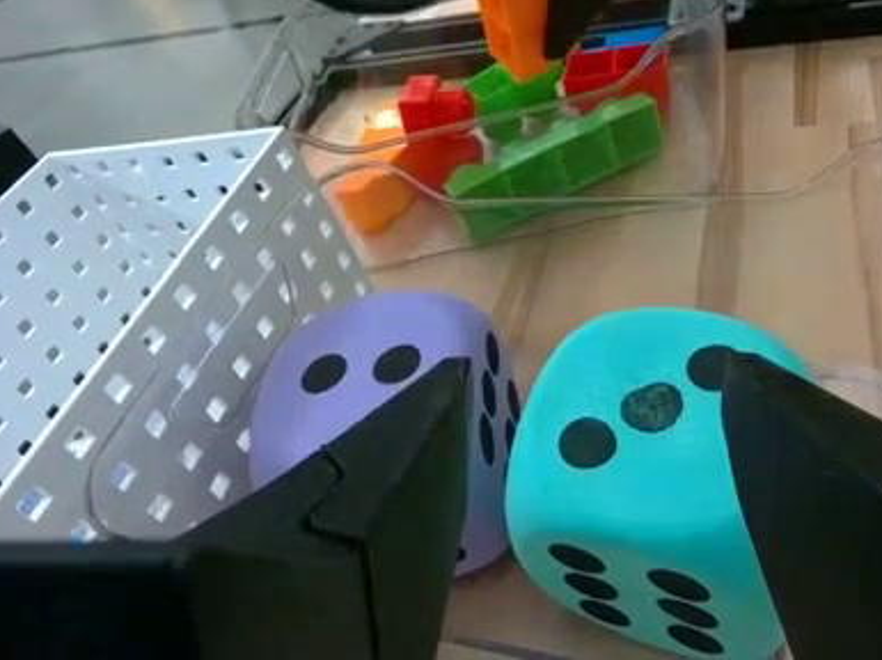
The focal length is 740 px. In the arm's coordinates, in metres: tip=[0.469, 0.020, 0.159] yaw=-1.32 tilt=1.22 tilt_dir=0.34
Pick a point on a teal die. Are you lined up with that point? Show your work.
Teal die: pixel (656, 466)
Going straight down, the gripper lands: below the picture
Offset right in the picture: about 0.000 m
Offset up in the picture: about 0.043 m
Picture right, in the arm's axes = (cos(yaw), sin(yaw)) = (cos(-1.32), sin(-1.32)) = (0.248, -0.969)
Picture up, in the arm's axes = (-sin(yaw), cos(yaw)) = (0.969, 0.248)
Move = offset right * picture right + offset up * picture up = 0.000 * (0.248, -0.969) + 0.043 * (0.969, 0.248) = (0.042, 0.011) m
Goal = tip + move = (0.469, 0.020) + (0.042, 0.011) = (0.511, 0.031) m
Length of the move = sqrt(0.042^2 + 0.011^2) = 0.043 m
Lined up (within 0.02 m)? 0.043 >= 0.02, so no
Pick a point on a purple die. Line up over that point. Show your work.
Purple die: pixel (358, 344)
Going straight down, the gripper lands: below the picture
Offset right in the picture: about -0.097 m
Offset up in the picture: about 0.108 m
Picture right, in the arm's axes = (cos(yaw), sin(yaw)) = (cos(-1.32), sin(-1.32)) = (0.248, -0.969)
Picture up, in the arm's axes = (-sin(yaw), cos(yaw)) = (0.969, 0.248)
Move = offset right * picture right + offset up * picture up = -0.097 * (0.248, -0.969) + 0.108 * (0.969, 0.248) = (0.081, 0.121) m
Goal = tip + move = (0.469, 0.020) + (0.081, 0.121) = (0.550, 0.141) m
Length of the move = sqrt(0.081^2 + 0.121^2) = 0.146 m
Lined up before the move (within 0.02 m)? 0.146 >= 0.02, so no
